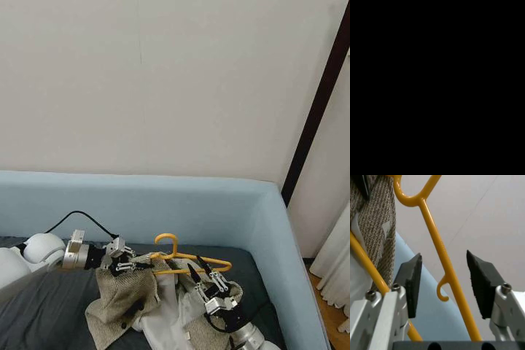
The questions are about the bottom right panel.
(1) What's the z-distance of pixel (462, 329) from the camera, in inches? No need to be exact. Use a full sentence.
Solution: Pixel (462, 329) has a depth from the camera of 21 inches.
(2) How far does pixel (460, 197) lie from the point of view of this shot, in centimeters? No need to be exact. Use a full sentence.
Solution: Along the camera's viewing axis, pixel (460, 197) is 83 centimeters out.
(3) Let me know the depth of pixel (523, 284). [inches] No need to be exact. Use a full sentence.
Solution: Seen from the camera, pixel (523, 284) lies at a depth of 25 inches.
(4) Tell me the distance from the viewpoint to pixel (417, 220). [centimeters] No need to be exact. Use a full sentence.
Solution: From the lens, pixel (417, 220) is about 87 centimeters away.
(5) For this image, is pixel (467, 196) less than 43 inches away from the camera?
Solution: yes
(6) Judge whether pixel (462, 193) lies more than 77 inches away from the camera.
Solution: no
